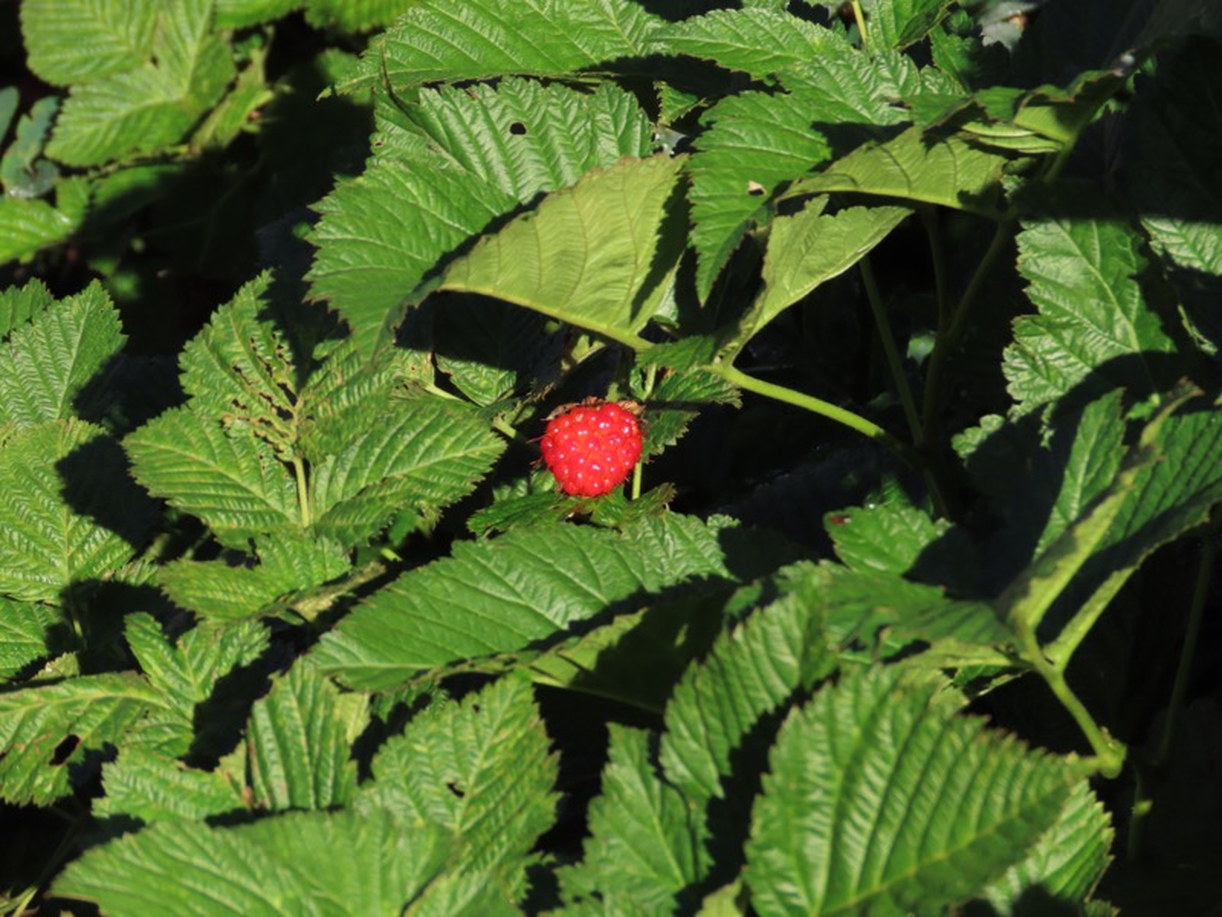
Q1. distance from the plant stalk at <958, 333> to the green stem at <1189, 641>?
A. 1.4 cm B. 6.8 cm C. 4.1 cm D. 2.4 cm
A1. B

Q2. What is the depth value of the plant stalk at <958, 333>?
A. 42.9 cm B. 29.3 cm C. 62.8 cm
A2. A

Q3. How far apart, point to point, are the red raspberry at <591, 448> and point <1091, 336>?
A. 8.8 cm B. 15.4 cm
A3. A

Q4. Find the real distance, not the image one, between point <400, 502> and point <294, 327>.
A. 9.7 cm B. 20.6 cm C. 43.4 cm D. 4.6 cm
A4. D

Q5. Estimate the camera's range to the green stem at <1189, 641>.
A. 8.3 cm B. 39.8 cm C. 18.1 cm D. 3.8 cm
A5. B

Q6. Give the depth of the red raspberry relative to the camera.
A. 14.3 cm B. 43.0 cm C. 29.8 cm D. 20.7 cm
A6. B

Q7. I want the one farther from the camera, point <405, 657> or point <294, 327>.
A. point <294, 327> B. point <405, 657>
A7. A

